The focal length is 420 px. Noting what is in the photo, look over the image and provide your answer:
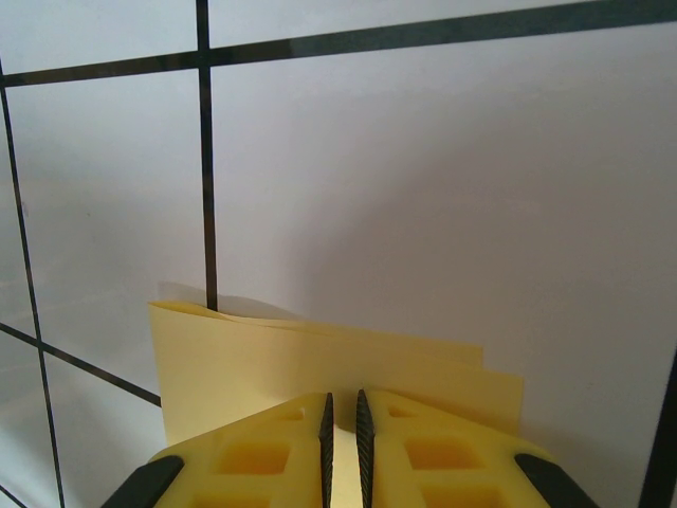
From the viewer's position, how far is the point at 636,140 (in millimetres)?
61

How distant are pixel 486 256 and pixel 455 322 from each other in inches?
0.55

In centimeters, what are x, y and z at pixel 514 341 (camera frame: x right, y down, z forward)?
(3.2, 1.5, 7.5)

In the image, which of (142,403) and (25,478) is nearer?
(142,403)

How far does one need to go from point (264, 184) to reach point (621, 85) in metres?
0.07

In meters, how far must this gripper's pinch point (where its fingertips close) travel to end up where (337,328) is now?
0.02

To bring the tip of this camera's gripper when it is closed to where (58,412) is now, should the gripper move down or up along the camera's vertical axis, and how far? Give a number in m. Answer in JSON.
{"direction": "down", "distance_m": 0.030}

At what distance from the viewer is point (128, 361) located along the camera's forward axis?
138 mm

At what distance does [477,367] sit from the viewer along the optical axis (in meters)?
0.08

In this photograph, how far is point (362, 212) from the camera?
85 mm

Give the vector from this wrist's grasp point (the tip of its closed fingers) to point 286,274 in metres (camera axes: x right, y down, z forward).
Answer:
(-0.014, -0.031, 0.005)

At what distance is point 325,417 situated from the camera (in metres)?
0.08

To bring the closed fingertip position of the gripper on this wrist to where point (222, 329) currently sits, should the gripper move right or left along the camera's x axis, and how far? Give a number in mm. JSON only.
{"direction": "left", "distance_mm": 32}

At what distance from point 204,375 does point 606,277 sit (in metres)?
0.10

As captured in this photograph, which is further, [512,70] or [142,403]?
[142,403]

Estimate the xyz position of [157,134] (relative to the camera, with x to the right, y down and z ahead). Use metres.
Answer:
(-0.048, -0.033, 0.111)

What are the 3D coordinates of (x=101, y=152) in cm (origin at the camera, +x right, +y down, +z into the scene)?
(-7.1, -3.2, 12.4)

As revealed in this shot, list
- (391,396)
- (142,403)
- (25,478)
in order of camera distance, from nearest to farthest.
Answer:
(391,396) < (142,403) < (25,478)

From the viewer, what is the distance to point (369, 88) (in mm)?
79

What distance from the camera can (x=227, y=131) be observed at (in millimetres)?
98

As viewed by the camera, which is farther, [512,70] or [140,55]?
[140,55]

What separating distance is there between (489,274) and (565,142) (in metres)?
0.03

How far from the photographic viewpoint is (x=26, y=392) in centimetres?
18.4

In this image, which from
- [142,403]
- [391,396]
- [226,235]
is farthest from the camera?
[142,403]

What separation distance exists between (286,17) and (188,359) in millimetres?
92

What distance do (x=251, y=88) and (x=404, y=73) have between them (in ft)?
0.12

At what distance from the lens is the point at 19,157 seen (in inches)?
5.85
